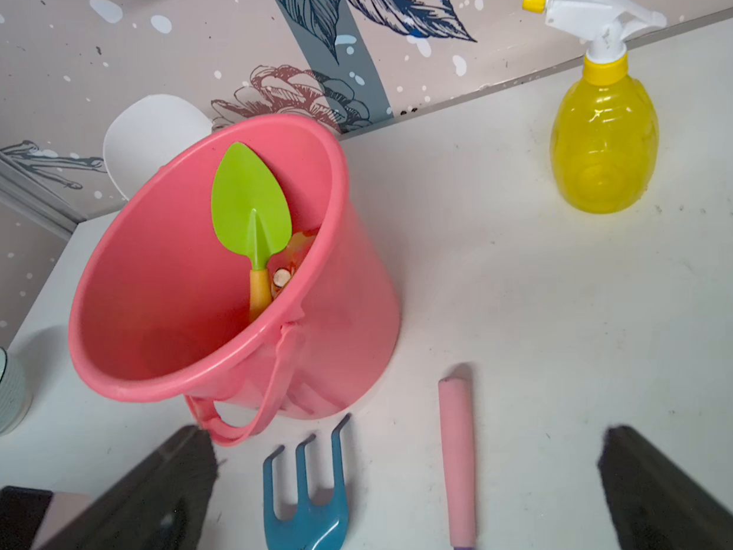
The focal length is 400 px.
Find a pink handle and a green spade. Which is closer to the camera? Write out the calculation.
Pink handle: pixel (454, 393), depth ≈ 31.1 cm
Green spade: pixel (250, 203), depth ≈ 36.8 cm
Depths: 31.1 < 36.8
Closer: pink handle
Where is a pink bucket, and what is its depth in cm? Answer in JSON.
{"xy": [160, 339], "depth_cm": 30.4}
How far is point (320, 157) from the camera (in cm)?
31.4
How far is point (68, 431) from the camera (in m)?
0.45
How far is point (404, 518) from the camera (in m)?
0.29
